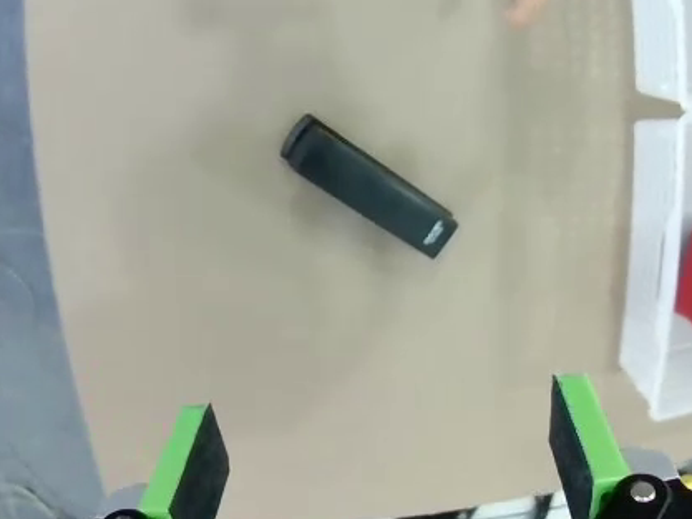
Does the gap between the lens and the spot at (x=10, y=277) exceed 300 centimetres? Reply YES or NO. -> NO
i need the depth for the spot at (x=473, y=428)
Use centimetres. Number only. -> 45.6
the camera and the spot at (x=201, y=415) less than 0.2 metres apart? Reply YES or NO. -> YES
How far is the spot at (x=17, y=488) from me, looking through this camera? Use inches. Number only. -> 59.2
